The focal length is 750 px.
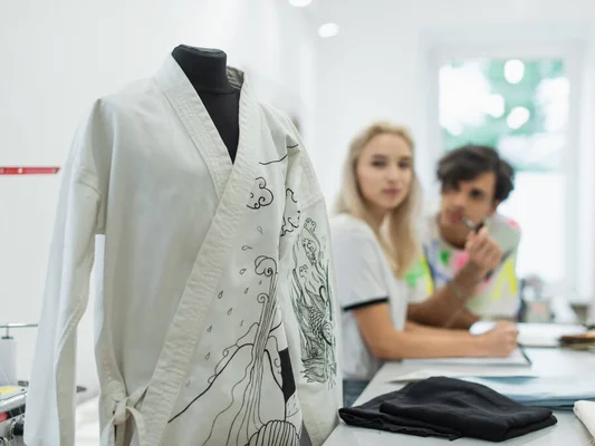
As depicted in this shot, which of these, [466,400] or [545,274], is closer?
[466,400]

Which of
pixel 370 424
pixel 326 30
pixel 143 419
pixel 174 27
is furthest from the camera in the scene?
pixel 326 30

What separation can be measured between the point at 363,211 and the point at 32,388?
4.03 feet

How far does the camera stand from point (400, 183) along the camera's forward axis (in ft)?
7.19

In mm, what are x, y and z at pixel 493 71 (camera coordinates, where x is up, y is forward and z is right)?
(936, 4616, 1216)

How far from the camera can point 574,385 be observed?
5.24ft

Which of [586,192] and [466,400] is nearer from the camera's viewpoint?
[466,400]

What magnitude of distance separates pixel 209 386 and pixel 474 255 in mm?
1329

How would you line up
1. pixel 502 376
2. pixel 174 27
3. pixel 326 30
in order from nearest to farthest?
pixel 502 376
pixel 174 27
pixel 326 30

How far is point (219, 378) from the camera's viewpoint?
3.82ft

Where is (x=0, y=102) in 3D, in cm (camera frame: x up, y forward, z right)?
(24, 149, -59)

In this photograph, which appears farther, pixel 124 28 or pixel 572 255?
pixel 572 255

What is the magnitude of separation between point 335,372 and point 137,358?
16.3 inches

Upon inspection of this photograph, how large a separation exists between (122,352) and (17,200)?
1.86ft

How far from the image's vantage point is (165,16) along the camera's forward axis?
7.22 ft

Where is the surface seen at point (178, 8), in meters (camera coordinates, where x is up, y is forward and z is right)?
(0.65, 2.28, -0.36)

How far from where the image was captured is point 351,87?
4.37 m

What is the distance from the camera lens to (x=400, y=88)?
4.31 metres

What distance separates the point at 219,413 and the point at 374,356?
3.21 ft

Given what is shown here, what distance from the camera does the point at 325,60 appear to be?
14.4ft

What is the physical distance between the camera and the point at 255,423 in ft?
3.92

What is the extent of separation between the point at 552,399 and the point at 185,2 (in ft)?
5.19

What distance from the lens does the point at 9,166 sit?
1.52 meters
